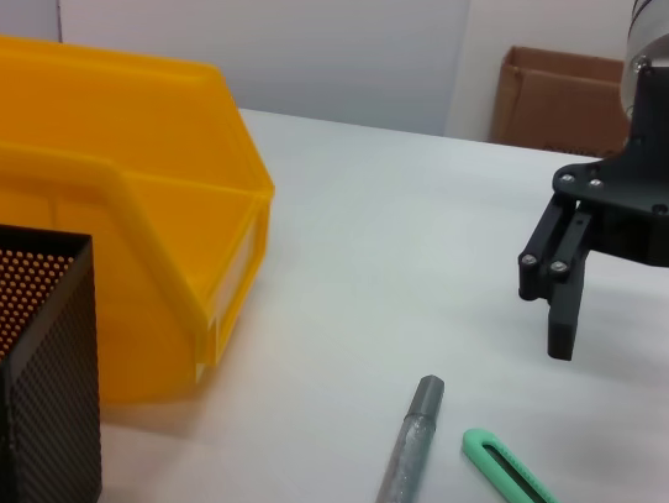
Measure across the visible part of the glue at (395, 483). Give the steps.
Actual size ≈ 1.5 cm
Edges: (383, 480), (418, 491)
Size in pixels = √((418 - 383)² + (491 - 480)²) = 37 px
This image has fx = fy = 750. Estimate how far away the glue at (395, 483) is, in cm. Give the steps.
Depth = focal length · actual size / size in pixels = 750 · 1.5 / 37 = 30.4 cm
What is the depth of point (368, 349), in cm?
39.1
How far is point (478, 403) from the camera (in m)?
0.36
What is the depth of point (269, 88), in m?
0.78
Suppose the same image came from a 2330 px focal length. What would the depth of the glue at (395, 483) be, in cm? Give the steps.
Depth = focal length · actual size / size in pixels = 2330 · 1.5 / 37 = 94.5 cm
